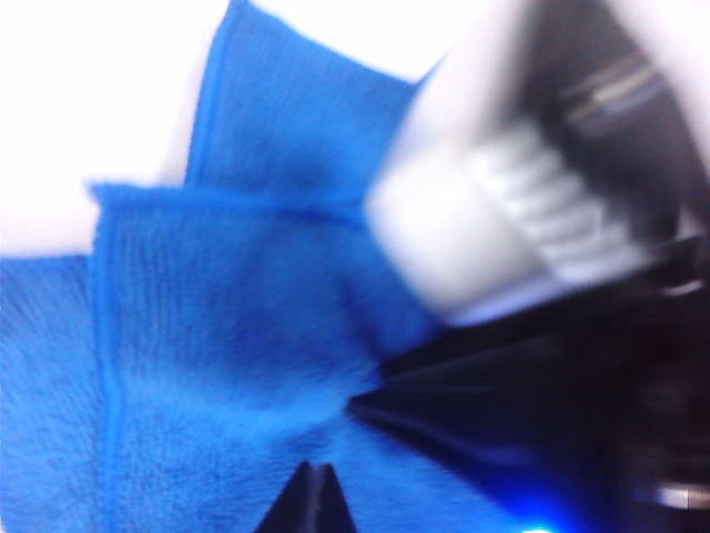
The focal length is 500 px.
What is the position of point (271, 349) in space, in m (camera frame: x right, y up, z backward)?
(-0.028, -0.024, -0.149)

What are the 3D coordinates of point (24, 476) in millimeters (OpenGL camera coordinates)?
(-86, -53, -128)

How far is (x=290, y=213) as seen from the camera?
0.153 meters

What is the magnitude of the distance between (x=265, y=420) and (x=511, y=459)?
2.82 inches

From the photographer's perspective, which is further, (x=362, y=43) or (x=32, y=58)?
(x=362, y=43)

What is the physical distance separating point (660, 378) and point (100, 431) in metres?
0.135

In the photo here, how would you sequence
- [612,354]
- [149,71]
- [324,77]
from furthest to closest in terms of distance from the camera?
[324,77]
[149,71]
[612,354]

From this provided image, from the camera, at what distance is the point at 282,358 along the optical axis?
0.150 metres

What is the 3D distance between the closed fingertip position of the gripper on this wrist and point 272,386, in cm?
5.6

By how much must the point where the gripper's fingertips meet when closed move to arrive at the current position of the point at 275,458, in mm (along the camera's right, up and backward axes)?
(-18, -21, -61)

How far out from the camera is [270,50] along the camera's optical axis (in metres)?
0.156

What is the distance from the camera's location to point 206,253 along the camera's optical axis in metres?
0.140

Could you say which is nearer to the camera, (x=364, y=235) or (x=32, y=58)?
(x=32, y=58)

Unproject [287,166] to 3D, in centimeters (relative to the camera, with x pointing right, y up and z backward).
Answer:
(-2.4, 3.2, -15.6)

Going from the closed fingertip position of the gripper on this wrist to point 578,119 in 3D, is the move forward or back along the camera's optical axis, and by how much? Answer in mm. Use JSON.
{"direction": "back", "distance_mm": 19}

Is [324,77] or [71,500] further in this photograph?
[324,77]

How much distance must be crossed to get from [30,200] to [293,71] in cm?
8.3

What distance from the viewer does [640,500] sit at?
3.98 inches

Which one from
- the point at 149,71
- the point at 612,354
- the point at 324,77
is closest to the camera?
the point at 612,354

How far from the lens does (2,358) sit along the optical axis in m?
0.122

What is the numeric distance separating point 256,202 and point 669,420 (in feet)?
0.376

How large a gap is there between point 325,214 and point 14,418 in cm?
9.7

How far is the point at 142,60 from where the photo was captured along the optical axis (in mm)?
139

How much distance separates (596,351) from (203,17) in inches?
5.47

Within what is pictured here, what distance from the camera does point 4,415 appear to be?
123mm

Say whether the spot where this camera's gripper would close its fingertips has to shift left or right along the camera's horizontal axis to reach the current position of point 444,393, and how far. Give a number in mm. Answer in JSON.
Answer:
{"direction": "right", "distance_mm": 32}

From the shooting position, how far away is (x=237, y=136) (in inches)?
5.99
